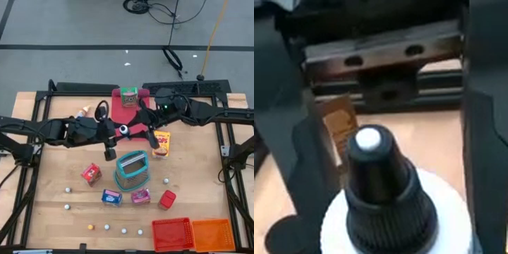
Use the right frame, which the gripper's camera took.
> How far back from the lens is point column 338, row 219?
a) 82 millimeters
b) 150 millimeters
a)
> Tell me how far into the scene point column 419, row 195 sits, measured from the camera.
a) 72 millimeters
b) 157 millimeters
a)
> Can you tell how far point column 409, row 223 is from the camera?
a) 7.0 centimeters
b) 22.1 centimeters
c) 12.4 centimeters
a)
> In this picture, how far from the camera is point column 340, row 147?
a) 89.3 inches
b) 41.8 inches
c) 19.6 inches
c)
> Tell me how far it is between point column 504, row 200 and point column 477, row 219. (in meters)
0.008 meters
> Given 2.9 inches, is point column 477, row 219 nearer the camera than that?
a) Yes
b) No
b)
